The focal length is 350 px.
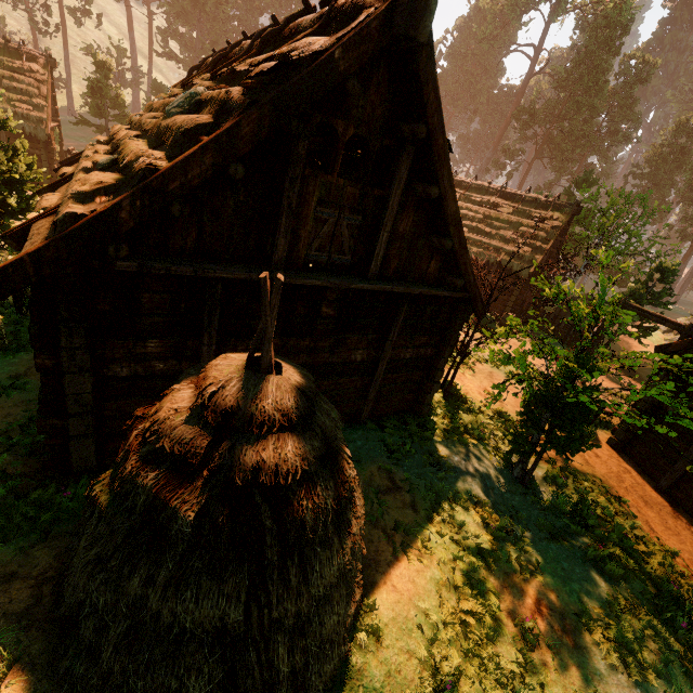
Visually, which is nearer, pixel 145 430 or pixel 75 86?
pixel 145 430

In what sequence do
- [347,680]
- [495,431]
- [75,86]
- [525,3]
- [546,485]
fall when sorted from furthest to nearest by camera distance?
[75,86], [525,3], [495,431], [546,485], [347,680]

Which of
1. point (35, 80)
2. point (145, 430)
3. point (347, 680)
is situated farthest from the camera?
point (35, 80)

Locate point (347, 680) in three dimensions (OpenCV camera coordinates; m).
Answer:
(0.01, 3.75, 3.89)

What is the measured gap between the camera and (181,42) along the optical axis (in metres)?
50.6

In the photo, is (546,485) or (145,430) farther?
(546,485)

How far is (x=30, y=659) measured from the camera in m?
3.21

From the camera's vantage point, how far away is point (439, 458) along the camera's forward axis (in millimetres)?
8484

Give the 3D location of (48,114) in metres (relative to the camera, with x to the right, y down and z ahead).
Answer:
(-19.47, -15.16, 22.61)

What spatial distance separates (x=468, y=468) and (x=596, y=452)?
17.4 ft

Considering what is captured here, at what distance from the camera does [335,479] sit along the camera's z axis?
3.29 metres

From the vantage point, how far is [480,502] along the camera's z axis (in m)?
7.45

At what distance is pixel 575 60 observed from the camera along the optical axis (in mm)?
43188

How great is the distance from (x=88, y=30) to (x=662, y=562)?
339 ft

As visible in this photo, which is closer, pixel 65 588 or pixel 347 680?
pixel 65 588

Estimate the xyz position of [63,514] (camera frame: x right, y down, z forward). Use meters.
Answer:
(-3.88, 2.31, 4.75)

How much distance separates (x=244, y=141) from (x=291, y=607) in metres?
5.16

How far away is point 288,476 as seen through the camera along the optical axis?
9.80ft

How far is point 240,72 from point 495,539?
10.3 meters

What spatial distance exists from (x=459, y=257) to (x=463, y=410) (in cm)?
529

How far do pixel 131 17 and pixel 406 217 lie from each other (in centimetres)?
7204

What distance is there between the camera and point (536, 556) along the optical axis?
22.3ft

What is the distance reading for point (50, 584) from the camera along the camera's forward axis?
378cm
